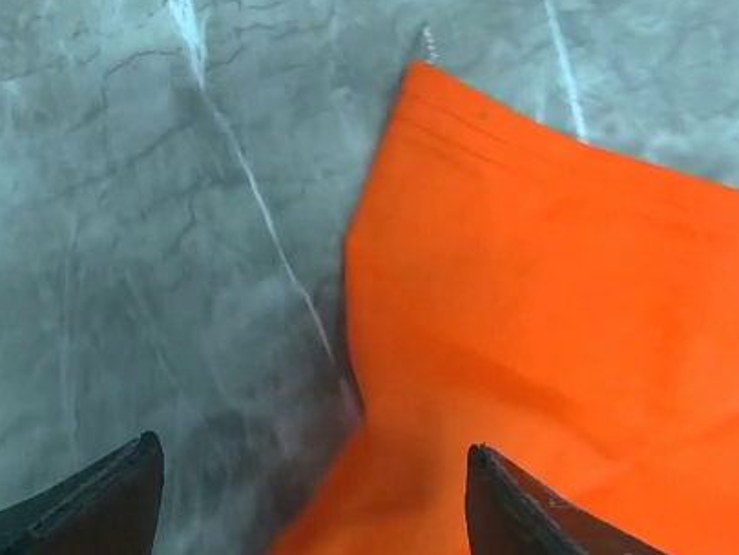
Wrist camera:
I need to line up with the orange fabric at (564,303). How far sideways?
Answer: right: 0.070 meters
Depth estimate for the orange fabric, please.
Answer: 0.206 meters
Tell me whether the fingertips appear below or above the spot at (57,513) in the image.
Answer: above
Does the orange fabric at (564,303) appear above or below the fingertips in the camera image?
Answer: above
